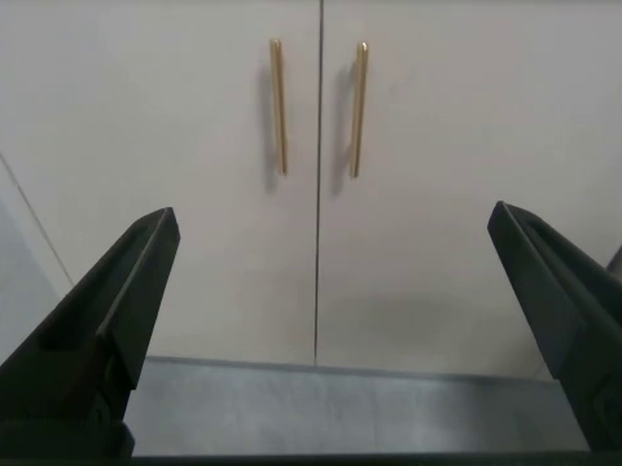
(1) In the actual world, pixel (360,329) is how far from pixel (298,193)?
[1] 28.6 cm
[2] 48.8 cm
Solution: [1]
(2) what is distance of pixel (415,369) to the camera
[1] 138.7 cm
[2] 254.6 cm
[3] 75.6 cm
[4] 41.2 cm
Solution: [3]
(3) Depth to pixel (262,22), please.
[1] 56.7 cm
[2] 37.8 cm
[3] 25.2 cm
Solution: [2]
